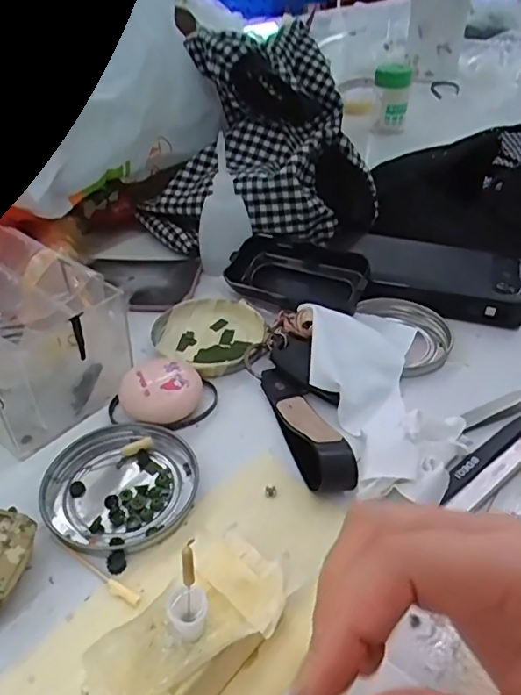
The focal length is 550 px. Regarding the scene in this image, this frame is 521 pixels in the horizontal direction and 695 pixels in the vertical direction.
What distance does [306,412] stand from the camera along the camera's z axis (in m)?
0.325

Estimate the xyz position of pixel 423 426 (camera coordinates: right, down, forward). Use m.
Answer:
(0.090, 0.044, 0.304)

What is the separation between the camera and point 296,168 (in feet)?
1.430

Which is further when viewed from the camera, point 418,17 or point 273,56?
point 418,17

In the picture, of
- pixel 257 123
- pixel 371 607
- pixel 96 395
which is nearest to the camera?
pixel 371 607

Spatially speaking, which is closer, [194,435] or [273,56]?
[194,435]

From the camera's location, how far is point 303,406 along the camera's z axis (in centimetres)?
33.1

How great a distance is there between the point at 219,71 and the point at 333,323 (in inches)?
9.72

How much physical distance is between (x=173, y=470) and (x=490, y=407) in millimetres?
193

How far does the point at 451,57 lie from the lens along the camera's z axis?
1.011m

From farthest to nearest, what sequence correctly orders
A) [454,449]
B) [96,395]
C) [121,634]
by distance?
1. [96,395]
2. [454,449]
3. [121,634]

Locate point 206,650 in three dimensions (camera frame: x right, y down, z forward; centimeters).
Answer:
(-2.0, 11.0, 19.9)

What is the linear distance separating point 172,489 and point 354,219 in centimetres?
29.5

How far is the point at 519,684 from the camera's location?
0.144 metres

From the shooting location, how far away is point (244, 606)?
0.211 m

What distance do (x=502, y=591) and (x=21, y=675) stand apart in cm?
19.2

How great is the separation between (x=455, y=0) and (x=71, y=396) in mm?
937

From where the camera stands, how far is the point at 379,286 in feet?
1.371

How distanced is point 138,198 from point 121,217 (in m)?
0.025

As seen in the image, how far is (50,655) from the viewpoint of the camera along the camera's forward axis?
0.229 metres

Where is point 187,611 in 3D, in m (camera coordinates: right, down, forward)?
(-0.027, 0.098, 0.204)

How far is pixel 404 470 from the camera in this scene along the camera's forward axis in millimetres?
279
